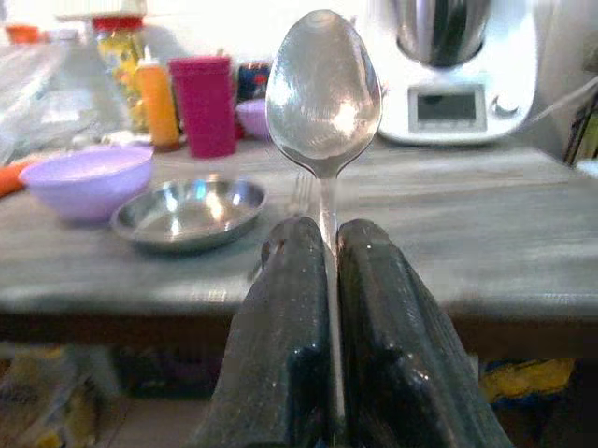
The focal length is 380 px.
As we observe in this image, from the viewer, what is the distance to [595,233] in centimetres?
34.3

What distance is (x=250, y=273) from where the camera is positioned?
1.035ft

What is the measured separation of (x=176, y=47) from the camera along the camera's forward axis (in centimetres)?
86.3

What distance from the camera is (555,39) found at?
77.9 cm

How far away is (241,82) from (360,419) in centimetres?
82.5

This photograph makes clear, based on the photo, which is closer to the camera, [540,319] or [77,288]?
[540,319]

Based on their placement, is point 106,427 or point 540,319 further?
point 106,427

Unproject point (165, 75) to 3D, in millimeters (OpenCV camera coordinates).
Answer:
(-233, -252, 665)

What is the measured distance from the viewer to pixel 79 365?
2.976ft

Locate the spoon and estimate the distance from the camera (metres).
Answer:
(325,89), 0.124 metres

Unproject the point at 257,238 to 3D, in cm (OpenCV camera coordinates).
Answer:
(-3.9, 2.0, 36.6)

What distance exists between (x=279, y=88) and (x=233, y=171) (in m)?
0.458

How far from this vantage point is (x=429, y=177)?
49.6 cm

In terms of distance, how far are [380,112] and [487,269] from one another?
0.749 feet

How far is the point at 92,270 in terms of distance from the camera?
0.337 metres

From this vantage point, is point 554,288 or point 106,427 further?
point 106,427

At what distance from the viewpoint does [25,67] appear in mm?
694

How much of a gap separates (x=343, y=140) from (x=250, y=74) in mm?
750
